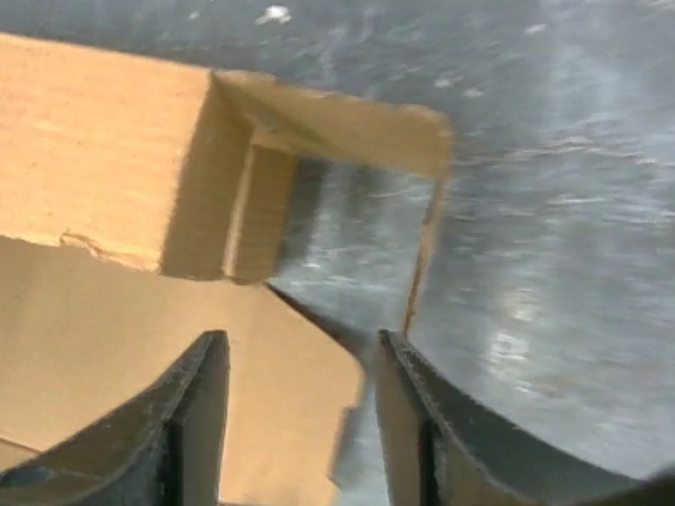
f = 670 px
1. Is the closest approach of the TCP's axis to the box at (45, 212) within 3 centimeters? True or false?
False.
2. How far to go forward till I'm level with the box at (45, 212)?
2.9 centimeters.
